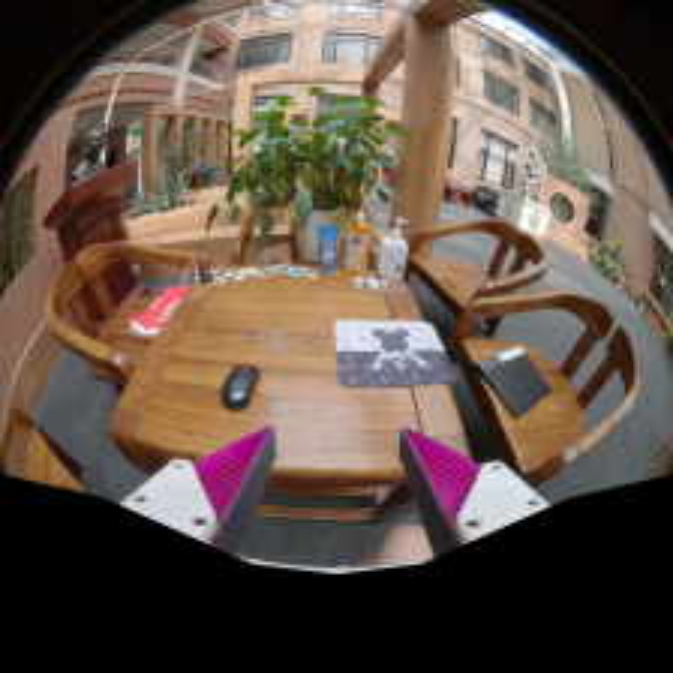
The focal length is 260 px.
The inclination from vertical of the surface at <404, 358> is 88°.
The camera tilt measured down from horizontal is 41°.
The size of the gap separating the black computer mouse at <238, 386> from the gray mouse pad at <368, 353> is 148 mm.
